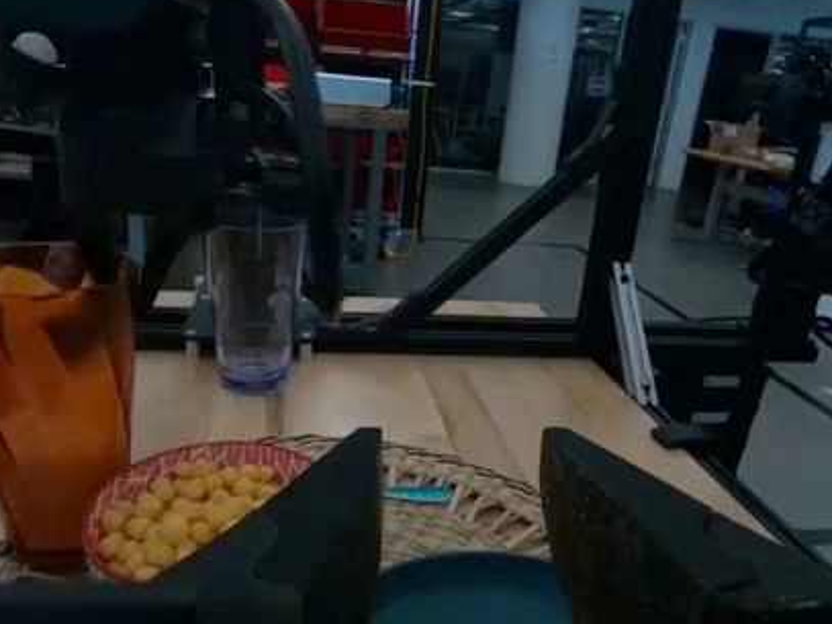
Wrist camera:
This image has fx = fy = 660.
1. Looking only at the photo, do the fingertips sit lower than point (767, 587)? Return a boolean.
False
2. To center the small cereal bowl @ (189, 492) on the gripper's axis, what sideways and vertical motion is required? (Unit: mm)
left: 125, down: 128
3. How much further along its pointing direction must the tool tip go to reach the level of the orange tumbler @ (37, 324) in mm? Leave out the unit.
185
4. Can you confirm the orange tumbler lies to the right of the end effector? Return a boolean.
False
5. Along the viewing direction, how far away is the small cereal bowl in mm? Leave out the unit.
335
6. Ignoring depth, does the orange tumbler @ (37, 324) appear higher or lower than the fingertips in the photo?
Higher
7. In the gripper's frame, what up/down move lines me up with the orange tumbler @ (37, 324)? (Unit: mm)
down: 36
